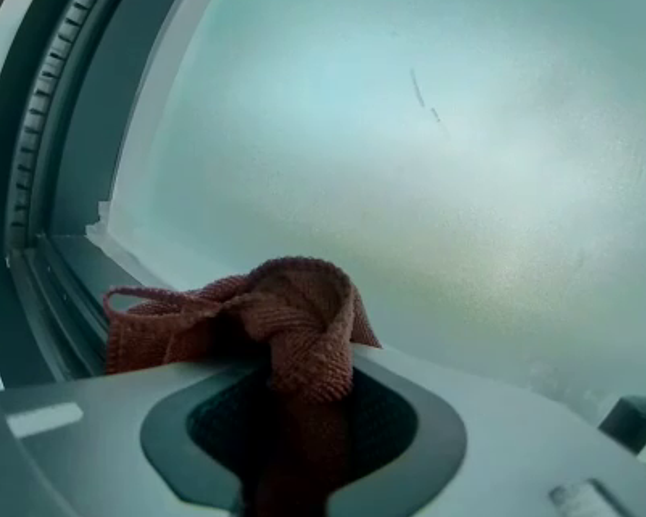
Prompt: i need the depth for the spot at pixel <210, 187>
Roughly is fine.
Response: about 14 centimetres

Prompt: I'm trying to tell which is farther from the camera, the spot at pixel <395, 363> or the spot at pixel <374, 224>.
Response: the spot at pixel <374, 224>

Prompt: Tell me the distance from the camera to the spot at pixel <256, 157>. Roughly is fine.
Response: about 12 centimetres

